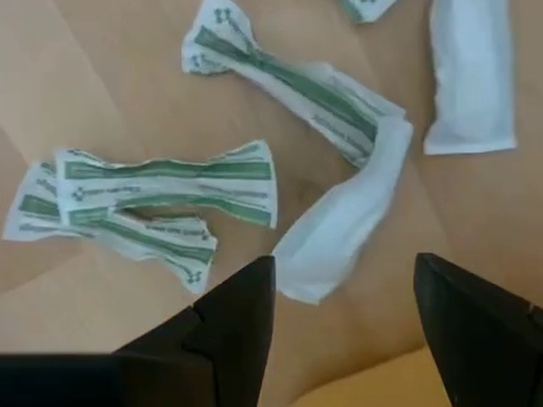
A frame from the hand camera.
1. Looking at this photo, what's the depth of point (81, 280)? Report lengths in centimetres. Just the number.
18.4
2. Give me the range from the camera to the green-striped wrapped strips near (171, 187). Report lengths in centimetres. Just the number.
16.1
3. distance from camera to point (52, 91)? Report lengths in centimetres. Just the number.
16.3
